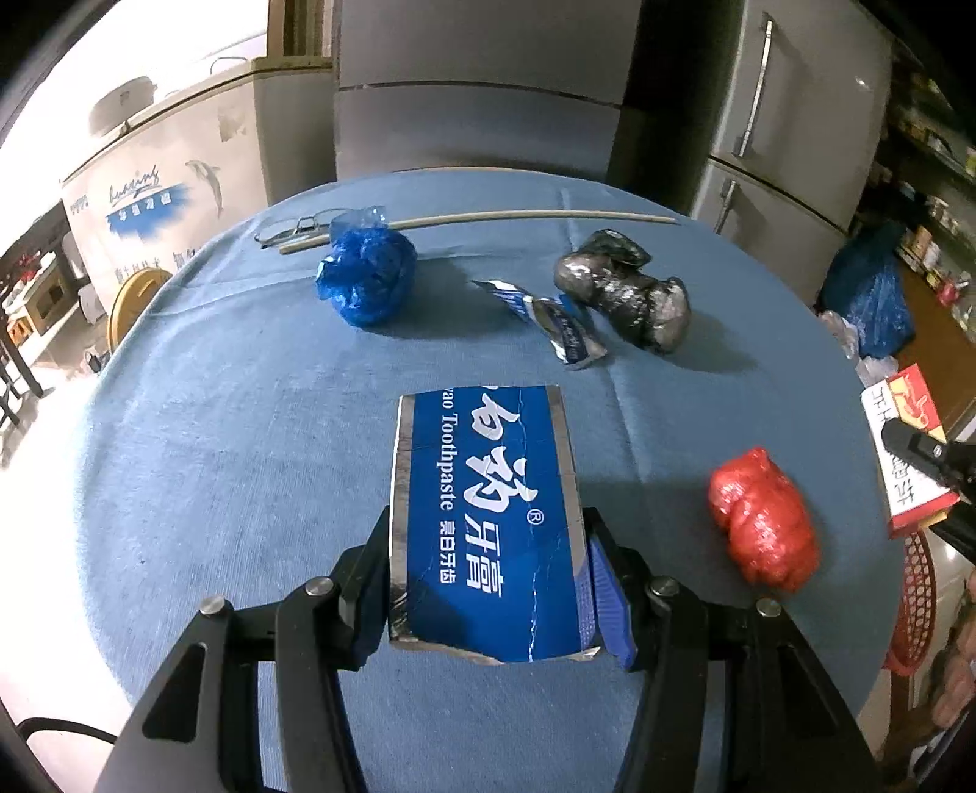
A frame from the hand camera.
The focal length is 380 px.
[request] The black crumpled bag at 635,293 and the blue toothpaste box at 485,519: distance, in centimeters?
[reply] 20.9cm.
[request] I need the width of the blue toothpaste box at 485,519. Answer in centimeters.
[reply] 5.4cm.
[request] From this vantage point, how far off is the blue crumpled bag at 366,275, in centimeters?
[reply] 21.7cm.
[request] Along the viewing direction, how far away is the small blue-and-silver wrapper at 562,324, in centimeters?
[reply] 22.9cm.
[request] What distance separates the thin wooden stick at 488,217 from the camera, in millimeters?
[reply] 392mm.
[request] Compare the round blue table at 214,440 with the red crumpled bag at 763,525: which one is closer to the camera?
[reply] The red crumpled bag.
